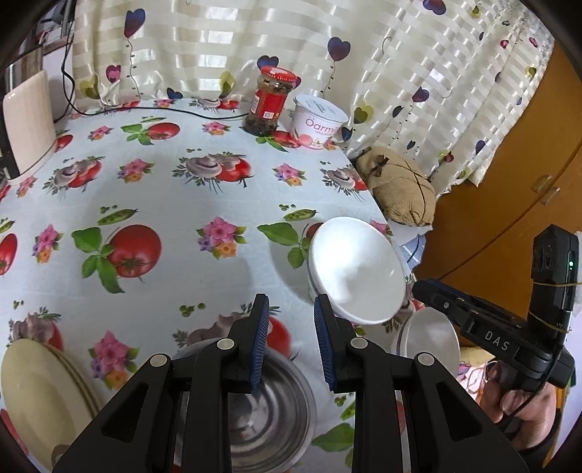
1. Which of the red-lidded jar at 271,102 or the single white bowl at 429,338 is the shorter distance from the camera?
the single white bowl
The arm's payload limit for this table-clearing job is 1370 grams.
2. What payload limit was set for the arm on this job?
1370 grams
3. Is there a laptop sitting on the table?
No, there isn't a laptop on the table.
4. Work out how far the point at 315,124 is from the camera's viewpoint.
approx. 0.376 m
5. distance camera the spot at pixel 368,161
approx. 0.614 m
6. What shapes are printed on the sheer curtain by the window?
Hearts on thin stems
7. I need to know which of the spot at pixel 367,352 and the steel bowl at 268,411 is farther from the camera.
the steel bowl at 268,411
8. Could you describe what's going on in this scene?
A black gripper reaches over a table covered with a cloth printed with vegetables and flowers. White cups, metal bowls and a jar with a red lid are around the table, with a patterned curtain at the back. A hand is visible at the lower right, next to a second black device.
